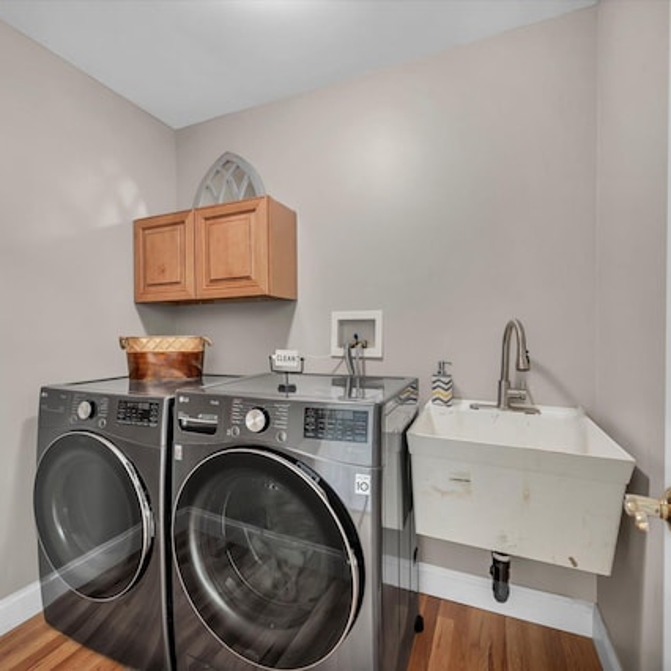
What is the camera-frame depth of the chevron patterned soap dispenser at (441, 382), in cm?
178.4
